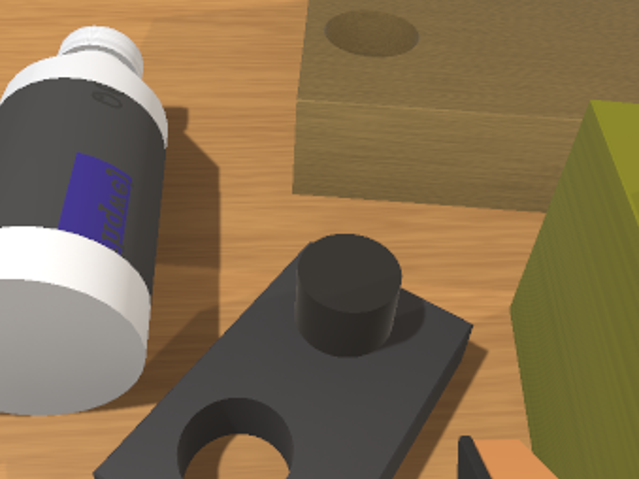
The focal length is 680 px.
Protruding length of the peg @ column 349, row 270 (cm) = 1.8
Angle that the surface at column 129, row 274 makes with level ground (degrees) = 62
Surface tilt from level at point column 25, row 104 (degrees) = 20
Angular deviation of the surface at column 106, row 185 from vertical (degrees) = 52
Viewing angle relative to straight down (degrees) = 44
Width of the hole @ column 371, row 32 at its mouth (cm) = 3.4
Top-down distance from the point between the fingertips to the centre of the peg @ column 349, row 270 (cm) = 6.6
